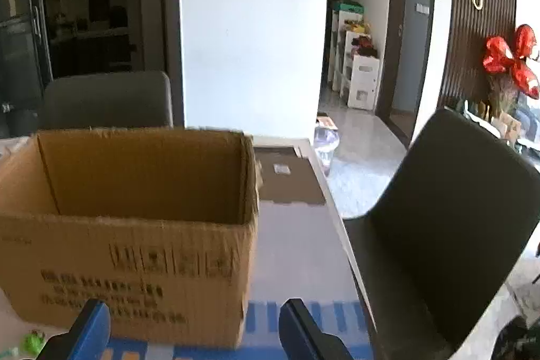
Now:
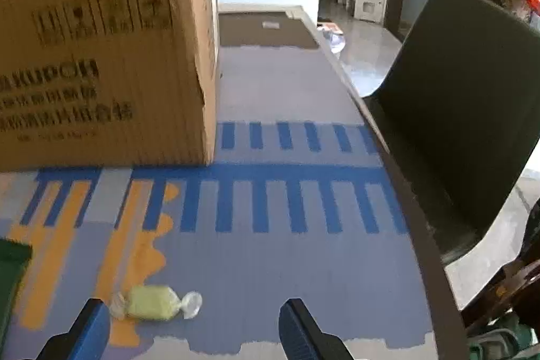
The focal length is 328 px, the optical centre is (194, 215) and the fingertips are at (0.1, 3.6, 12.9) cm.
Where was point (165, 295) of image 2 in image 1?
out of view
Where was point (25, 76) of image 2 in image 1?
[94, 281]
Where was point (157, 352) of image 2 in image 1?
out of view
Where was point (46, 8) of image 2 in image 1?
[124, 246]
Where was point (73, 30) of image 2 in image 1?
[145, 265]
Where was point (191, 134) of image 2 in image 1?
[228, 335]
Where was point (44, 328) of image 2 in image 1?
out of view
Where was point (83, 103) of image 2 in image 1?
[143, 308]
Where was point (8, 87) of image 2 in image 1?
[74, 283]
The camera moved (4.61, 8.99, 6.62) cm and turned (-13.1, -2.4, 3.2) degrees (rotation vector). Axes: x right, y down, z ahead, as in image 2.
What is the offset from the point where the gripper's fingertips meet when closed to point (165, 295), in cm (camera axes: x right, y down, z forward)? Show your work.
Same point in image 1: out of view, so can't triangulate
Estimated depth: about 16.4 cm
Right of the camera = (x - centre x) * depth / focal length = (165 - 194) * 16.4 / 328 = -1.4 cm
Down from the camera = (y - centre y) * depth / focal length = (295 - 215) * 16.4 / 328 = 4.0 cm
Offset = (right, down, depth) - fingertips = (-1.4, 4.0, 16.4) - (0.1, 3.6, 12.9) = (-1.5, 0.4, 3.5) cm
If I closed now, would that point be between the fingertips? no
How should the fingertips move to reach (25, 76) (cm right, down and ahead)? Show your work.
Same point in image 1: (94, 281)
Lens distortion: too large to triangulate
Estimated depth: about 18.0 cm
Right of the camera: about -11.0 cm
Down from the camera: about -9.1 cm
Offset = (right, down, depth) - fingertips = (-11.0, -9.1, 18.0) - (0.1, 3.6, 12.9) = (-11.1, -12.7, 5.1) cm
If I closed now, would that point be between the fingertips? no
